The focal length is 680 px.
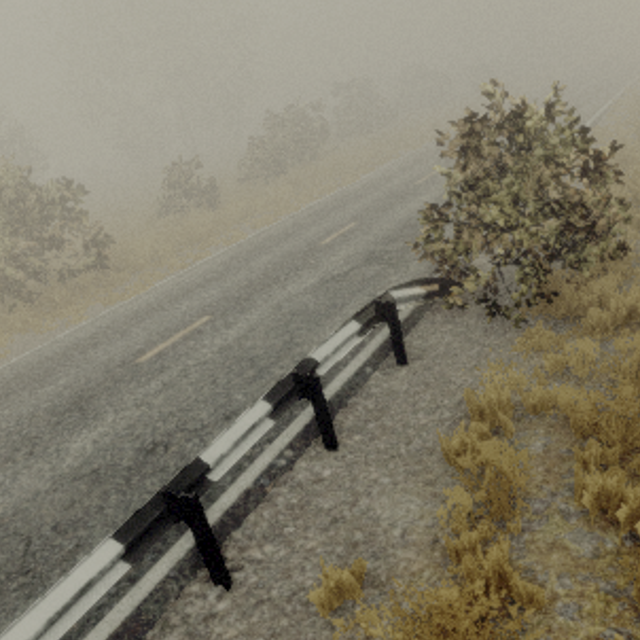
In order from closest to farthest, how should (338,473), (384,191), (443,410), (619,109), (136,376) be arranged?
(338,473)
(443,410)
(136,376)
(384,191)
(619,109)

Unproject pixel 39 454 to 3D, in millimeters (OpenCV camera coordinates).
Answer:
(-3136, 1574, 8084)

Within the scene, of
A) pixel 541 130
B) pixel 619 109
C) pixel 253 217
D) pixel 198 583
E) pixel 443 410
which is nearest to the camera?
pixel 198 583

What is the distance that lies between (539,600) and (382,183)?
18.5 m

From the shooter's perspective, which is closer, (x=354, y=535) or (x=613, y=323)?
(x=354, y=535)

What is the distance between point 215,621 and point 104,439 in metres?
3.59

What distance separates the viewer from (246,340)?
10146 millimetres

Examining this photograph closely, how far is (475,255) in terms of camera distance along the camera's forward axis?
10.1m

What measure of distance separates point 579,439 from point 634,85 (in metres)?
34.1

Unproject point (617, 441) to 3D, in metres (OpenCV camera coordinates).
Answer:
(2.48, 1.02, 5.30)

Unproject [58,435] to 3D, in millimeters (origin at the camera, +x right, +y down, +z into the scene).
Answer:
(-3067, 1425, 8483)

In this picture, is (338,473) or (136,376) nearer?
(338,473)

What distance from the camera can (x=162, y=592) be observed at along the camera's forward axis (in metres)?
5.28

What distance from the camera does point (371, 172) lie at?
25.4 metres

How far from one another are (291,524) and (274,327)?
4872 millimetres

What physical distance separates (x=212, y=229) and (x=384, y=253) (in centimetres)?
909

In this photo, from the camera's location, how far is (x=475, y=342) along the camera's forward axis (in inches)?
336

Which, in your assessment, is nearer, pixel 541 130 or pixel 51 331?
pixel 541 130

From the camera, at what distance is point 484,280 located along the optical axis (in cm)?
966

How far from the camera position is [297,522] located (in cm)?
585

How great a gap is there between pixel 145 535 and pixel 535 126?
6068 mm

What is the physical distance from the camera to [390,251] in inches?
518
